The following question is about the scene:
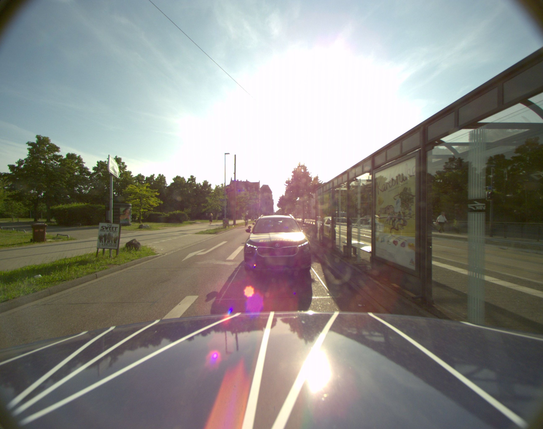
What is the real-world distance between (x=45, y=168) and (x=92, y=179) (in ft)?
39.5

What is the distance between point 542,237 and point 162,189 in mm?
57174

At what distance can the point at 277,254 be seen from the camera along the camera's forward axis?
14.2 feet

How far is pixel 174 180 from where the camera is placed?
51.5 metres

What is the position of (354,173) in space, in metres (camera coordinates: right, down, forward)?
(2.08, -1.10, 4.85)

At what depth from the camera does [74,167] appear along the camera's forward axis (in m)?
33.9

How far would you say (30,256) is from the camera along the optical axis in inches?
277

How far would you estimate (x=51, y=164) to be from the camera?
32799 mm

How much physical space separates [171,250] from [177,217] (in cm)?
2767

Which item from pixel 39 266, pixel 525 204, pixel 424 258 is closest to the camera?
pixel 424 258

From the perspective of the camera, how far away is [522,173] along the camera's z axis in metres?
18.6

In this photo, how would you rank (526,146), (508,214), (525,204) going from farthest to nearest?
(508,214) → (525,204) → (526,146)

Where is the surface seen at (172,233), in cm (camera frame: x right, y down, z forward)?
(-844, 142, 1607)

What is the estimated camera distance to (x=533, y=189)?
58.0 feet

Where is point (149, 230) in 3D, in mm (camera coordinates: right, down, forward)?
(-11702, 1321, 18179)

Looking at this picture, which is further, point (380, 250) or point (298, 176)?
point (298, 176)

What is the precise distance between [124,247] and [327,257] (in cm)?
818

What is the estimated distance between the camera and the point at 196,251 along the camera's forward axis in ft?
30.1

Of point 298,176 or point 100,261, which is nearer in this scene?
point 100,261

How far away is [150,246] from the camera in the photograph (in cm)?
987

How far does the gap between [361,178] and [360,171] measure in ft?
0.63

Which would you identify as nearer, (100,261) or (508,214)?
(100,261)

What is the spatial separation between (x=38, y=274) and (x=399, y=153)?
891cm
